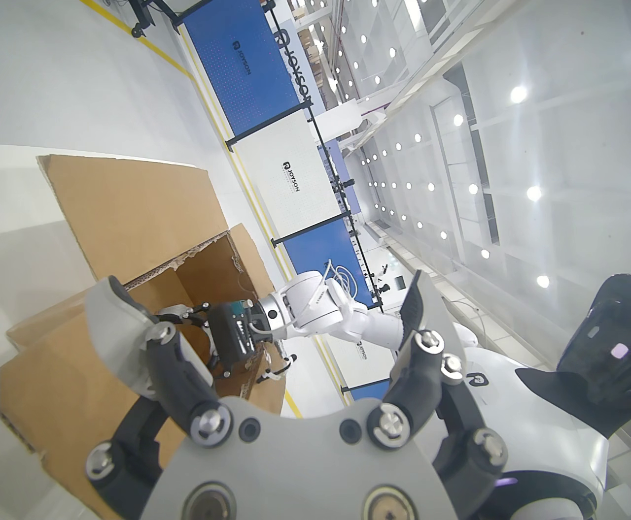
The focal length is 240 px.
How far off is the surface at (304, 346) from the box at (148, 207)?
3.07 metres
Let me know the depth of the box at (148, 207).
0.26 metres
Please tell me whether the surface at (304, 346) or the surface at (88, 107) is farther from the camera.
The surface at (304, 346)
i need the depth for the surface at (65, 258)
0.31 metres
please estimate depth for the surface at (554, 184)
3.73 metres
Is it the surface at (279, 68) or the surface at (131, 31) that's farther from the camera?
The surface at (279, 68)
